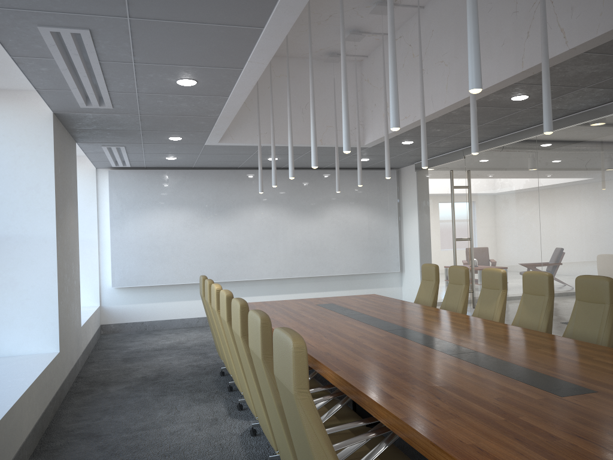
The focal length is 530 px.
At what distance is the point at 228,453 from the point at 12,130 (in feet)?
14.9

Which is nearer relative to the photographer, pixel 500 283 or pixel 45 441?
pixel 45 441

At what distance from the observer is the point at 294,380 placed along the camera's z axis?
8.06ft

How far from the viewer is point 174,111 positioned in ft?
21.7

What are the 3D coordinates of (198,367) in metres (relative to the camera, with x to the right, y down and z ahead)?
(-1.61, 2.05, 7.91)

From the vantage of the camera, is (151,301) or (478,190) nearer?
(478,190)

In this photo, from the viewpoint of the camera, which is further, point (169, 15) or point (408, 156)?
point (408, 156)

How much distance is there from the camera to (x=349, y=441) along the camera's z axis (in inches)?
120

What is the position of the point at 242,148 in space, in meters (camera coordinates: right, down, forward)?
(-1.14, -1.45, 9.48)

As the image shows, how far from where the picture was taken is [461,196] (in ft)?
34.3

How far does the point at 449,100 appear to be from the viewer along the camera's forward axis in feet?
22.2

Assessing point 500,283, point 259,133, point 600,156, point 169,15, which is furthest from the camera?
point 259,133

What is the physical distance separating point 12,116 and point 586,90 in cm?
683

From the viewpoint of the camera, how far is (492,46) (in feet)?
19.3

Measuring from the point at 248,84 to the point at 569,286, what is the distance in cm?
552

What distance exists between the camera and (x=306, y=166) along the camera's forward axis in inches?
475

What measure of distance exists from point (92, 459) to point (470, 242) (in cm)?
768

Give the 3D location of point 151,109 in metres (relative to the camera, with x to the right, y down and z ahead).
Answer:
(-1.90, -1.47, 6.50)

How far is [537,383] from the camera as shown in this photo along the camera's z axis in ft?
11.0

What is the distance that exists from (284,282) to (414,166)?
405 cm

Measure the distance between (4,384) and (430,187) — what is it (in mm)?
8979

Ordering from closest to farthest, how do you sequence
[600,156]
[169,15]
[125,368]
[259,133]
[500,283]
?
[169,15] → [500,283] → [600,156] → [125,368] → [259,133]

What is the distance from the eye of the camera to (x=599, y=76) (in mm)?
5763
